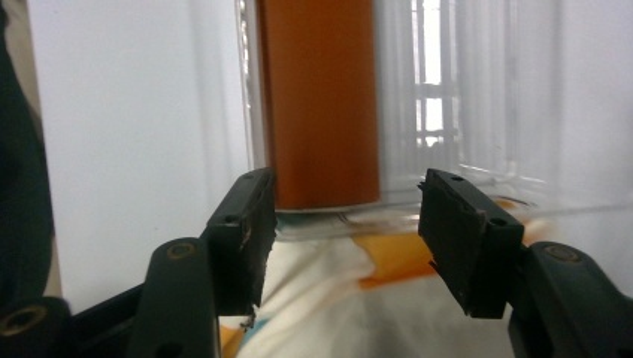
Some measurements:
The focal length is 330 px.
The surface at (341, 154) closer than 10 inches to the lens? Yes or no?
Yes.
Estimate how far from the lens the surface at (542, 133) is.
201 millimetres.
